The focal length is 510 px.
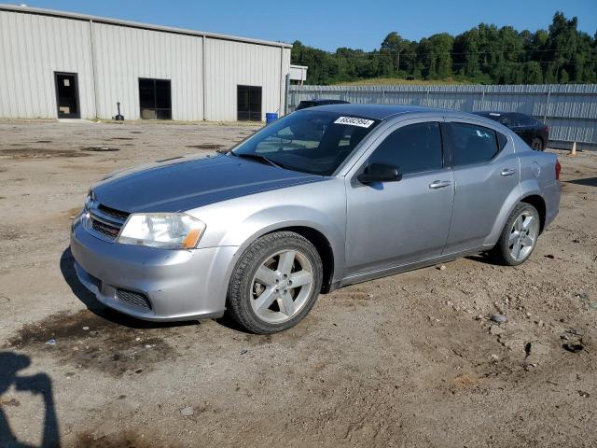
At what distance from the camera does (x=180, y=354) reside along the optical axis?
11.3 ft

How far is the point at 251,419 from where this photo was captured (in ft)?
9.20

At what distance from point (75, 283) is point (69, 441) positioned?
2254mm

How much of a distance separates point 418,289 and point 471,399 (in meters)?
1.78

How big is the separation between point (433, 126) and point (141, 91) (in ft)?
98.1

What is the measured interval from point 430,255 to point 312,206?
148cm

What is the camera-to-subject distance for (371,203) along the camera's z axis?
4027 millimetres

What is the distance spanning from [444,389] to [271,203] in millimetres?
1666

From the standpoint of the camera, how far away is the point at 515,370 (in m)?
3.46

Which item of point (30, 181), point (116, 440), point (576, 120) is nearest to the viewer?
point (116, 440)

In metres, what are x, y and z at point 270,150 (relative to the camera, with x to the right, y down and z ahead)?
(-0.26, -0.67, 4.62)

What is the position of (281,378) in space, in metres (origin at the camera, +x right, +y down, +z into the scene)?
(-0.11, 0.98, 3.21)

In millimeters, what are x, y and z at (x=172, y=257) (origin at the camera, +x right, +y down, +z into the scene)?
(-811, 212, 3240)

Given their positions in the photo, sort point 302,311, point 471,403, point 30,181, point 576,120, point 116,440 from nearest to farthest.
point 116,440, point 471,403, point 302,311, point 30,181, point 576,120

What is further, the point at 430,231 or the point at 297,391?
the point at 430,231

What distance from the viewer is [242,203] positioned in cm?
345

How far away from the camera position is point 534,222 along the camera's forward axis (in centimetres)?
558

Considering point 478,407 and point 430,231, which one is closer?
point 478,407

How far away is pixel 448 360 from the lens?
139 inches

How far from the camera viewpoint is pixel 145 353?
11.2 ft

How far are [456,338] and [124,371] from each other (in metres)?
2.42

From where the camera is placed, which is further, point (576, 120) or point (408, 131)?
point (576, 120)

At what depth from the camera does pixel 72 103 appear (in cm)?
2928
